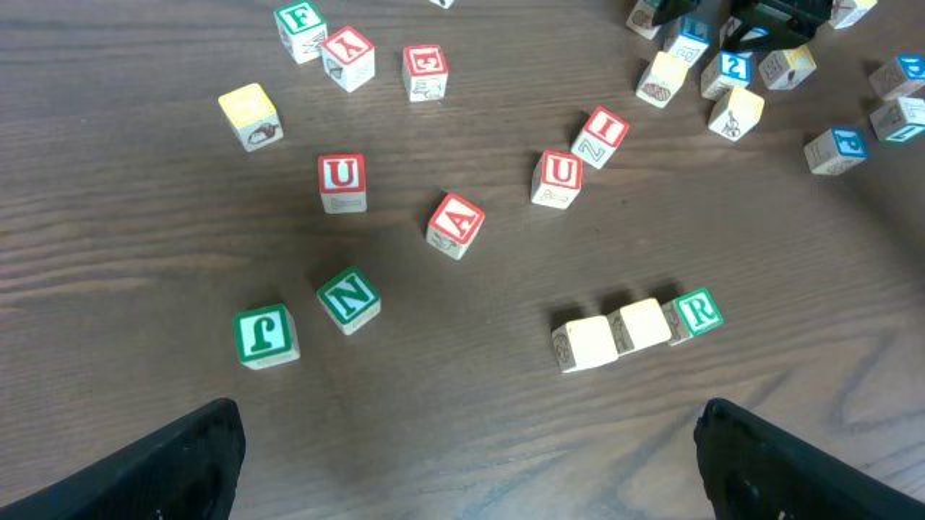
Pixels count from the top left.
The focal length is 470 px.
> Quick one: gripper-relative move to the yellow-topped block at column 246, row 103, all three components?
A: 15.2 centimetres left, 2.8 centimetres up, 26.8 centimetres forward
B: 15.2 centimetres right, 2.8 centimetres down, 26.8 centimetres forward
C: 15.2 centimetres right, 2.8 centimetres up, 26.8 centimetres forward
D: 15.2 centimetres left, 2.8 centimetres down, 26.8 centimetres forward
A: 15.2 centimetres left, 2.8 centimetres up, 26.8 centimetres forward
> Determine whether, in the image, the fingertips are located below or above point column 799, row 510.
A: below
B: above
B: above
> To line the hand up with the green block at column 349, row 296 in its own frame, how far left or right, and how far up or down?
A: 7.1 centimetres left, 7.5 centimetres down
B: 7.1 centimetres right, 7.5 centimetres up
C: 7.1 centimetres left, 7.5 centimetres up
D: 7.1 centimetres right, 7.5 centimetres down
A: 7.1 centimetres left, 7.5 centimetres down
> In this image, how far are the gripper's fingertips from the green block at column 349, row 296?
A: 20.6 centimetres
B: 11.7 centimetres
A: 20.6 centimetres
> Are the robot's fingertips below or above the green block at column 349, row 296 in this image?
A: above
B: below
B: below
